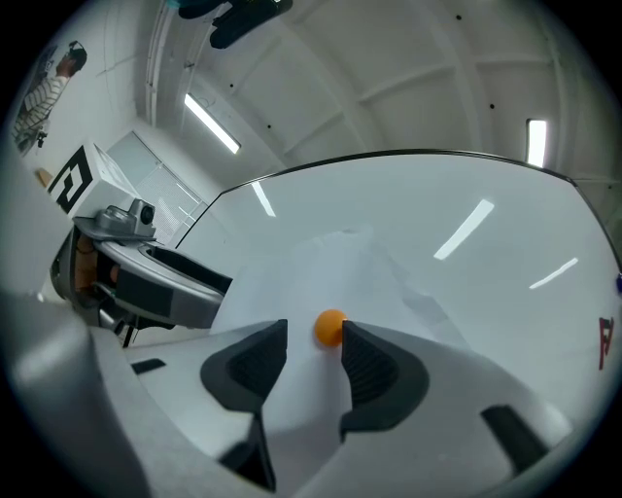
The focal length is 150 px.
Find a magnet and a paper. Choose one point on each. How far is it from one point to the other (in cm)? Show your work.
Magnet: at (330, 326), depth ≈ 10.9 cm
Paper: at (321, 262), depth ≈ 16.2 cm
Difference in the image plane ≈ 4.7 cm
Depth difference = 16.2 − 10.9 = 5.3 cm
Straight-line distance = √(difference in the image plane² + depth difference²) = √(4.7² + 5.3²) = 7.1 cm
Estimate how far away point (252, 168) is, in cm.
301.7
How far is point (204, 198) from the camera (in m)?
2.521
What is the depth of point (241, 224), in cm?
31.3
